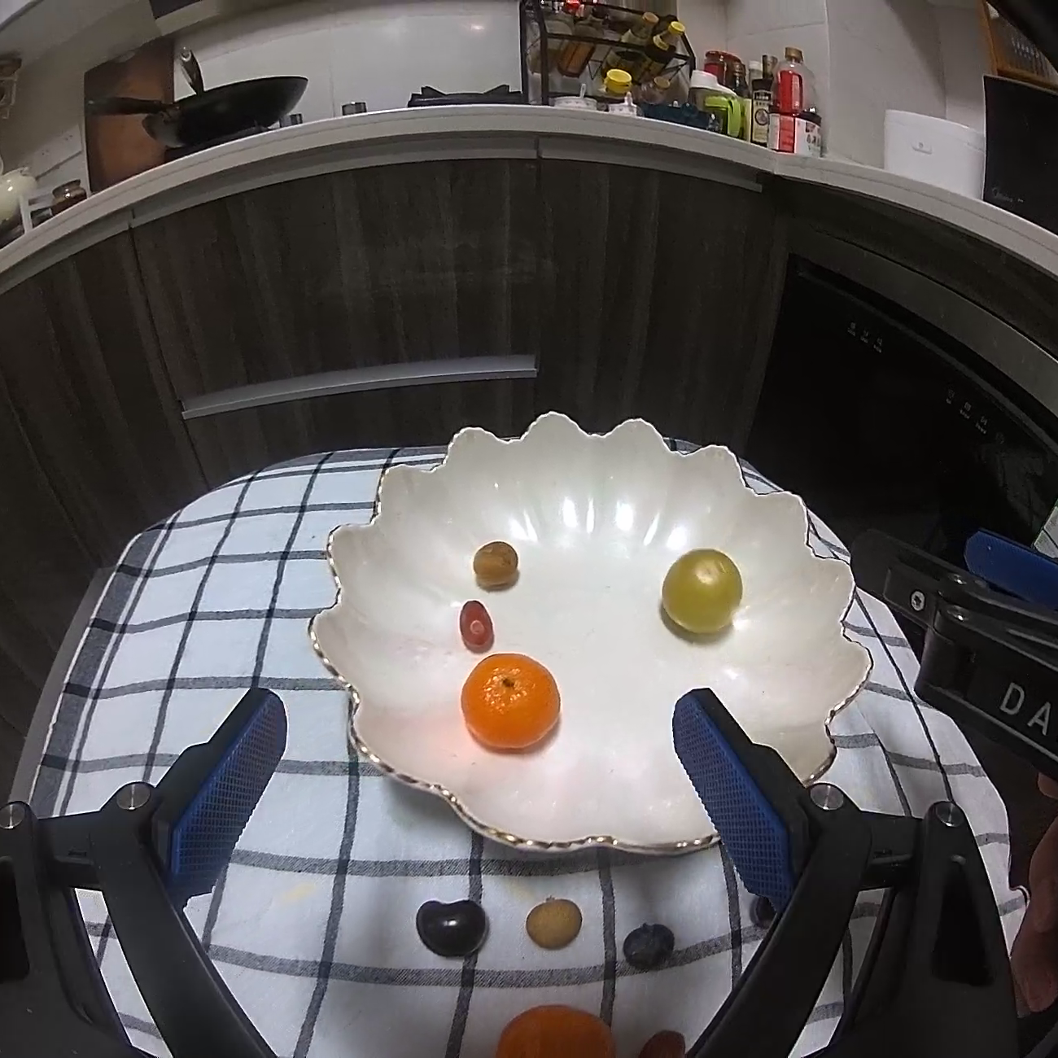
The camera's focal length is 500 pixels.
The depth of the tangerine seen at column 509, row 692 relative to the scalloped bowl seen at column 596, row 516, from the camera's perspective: closer.
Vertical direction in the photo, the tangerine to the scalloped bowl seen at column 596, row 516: up.
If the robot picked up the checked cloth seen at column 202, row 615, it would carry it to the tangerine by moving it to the right in the frame.
